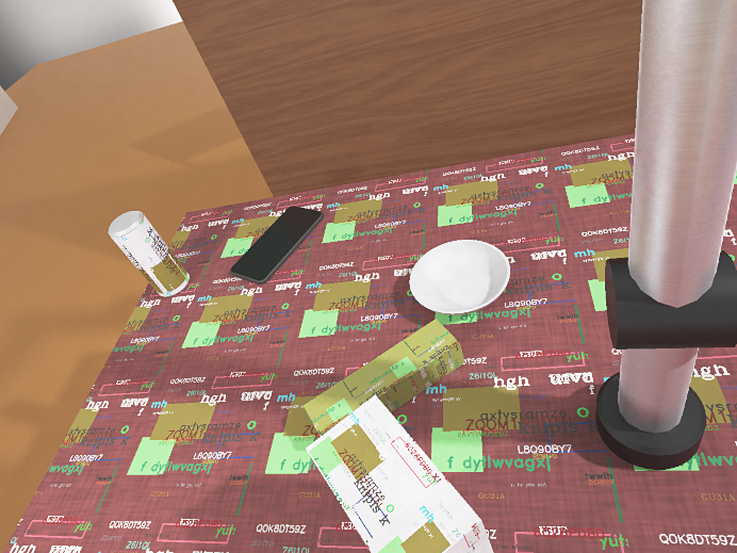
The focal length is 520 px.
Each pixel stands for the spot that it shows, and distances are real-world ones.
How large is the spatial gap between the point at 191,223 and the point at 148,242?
0.667ft

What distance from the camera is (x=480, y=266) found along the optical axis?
0.645 m

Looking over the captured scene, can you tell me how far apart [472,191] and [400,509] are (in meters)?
0.538

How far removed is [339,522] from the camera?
0.485 meters

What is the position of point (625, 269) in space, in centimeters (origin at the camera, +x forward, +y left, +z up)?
(33.8, -16.6, 0.5)

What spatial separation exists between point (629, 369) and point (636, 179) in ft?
0.546

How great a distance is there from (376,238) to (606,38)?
62.3 centimetres

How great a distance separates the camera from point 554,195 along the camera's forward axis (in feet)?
2.311

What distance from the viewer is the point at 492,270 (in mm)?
632

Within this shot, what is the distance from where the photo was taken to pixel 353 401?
1.727 ft

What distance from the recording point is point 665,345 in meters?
0.337

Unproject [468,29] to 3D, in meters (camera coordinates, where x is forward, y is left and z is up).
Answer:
(0.985, -0.189, 0.470)

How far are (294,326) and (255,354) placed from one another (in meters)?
0.060

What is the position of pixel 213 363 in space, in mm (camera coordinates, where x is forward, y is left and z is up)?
(669, 200, -112)

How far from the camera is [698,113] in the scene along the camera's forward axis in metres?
0.240

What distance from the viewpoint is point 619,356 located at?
20.43 inches

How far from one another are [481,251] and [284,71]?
673 mm

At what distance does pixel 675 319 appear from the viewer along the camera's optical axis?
1.053 feet
